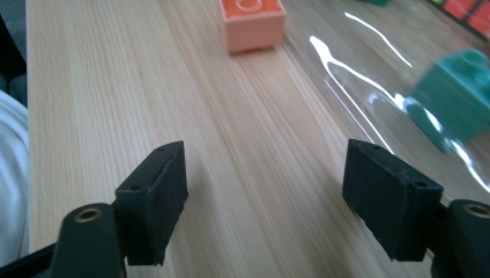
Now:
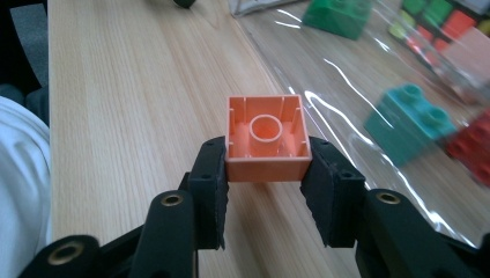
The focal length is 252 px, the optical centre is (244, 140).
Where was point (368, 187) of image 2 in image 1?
hidden
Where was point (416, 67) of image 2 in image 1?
[458, 35]
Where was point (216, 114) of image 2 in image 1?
[224, 93]
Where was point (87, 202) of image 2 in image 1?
[73, 201]
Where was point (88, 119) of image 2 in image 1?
[73, 103]
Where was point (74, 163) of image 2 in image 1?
[57, 155]
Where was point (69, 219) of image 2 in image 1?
[52, 223]
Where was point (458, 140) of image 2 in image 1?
out of view
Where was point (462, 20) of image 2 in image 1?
out of view
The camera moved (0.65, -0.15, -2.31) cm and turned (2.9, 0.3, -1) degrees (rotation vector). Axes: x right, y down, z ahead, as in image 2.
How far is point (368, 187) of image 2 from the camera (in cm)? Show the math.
In image 1: hidden, so can't triangulate
Depth by eye ~ 12.9 cm
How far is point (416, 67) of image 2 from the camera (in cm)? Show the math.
In image 1: (458, 35)
Lens distortion: small
With the camera's turn undone = (458, 35) rotated by (-2.9, -0.3, 1) degrees = (453, 54)
Parallax in x = 453 - 416 = 37 px
Pixels from centre = 453 - 244 = 209 px
Depth = (focal length * move right - pixels from centre * move ahead) / parallax = (252 * 0.65 - 209 * (-2.31)) / 37 = (163.8 - (-482.79)) / 37 = 646.59 / 37 = 17.5 cm
